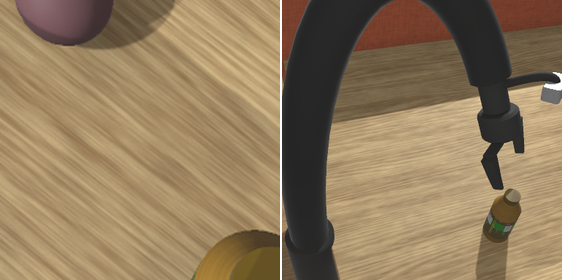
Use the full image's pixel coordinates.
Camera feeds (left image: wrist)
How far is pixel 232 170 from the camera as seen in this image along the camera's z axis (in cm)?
34.3

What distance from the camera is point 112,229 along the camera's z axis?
33.6cm

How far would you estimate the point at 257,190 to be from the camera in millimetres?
338

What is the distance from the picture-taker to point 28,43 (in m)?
0.375

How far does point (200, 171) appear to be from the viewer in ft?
1.128

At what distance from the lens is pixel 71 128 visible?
0.356 meters
